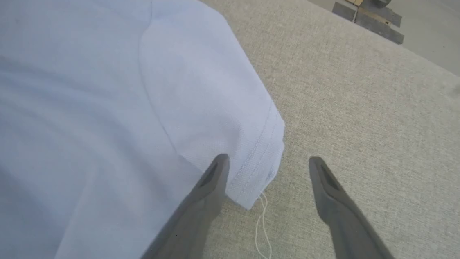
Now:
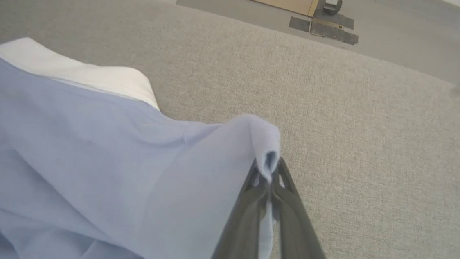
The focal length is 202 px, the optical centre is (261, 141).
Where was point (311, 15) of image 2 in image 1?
[357, 4]
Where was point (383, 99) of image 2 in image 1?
out of view
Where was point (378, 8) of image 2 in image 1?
[429, 8]
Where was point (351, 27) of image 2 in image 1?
[398, 24]
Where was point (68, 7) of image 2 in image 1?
out of view
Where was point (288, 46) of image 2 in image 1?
[385, 53]
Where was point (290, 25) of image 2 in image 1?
[334, 11]
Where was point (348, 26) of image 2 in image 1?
[395, 22]
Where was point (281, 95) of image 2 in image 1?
[379, 119]
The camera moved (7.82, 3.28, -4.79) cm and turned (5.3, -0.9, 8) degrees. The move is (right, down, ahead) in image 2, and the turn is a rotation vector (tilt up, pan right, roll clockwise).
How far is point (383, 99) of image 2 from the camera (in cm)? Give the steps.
In image 1: out of view, so can't triangulate
Estimated depth ≈ 23.5 cm
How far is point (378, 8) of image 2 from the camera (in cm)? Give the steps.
In image 1: (429, 8)
Lens distortion: too large to triangulate
Estimated depth ≈ 75.2 cm
